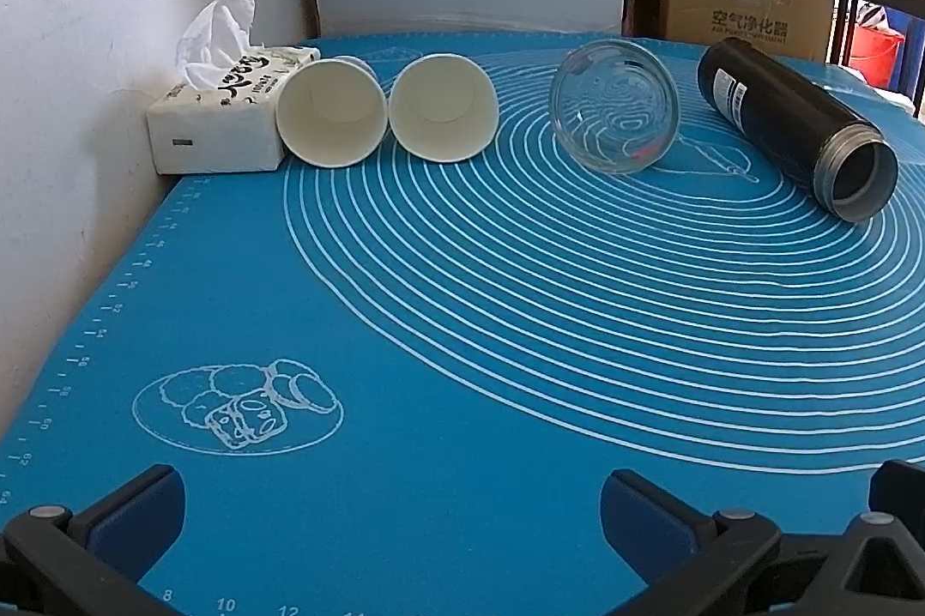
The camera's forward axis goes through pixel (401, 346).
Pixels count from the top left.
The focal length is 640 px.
<question>I need the 3D location of the white paper cup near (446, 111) in the camera's coordinate frame (x forward, y left, z up). What is it in centimeters?</question>
<answer>(38.4, -2.8, 13.1)</answer>
<question>Could you estimate the x, y, z coordinates of the black cylindrical bottle relative to the camera? I'd like them in centimeters, and the axes are x forward, y left, z up.</question>
<answer>(30.9, -24.9, 10.3)</answer>
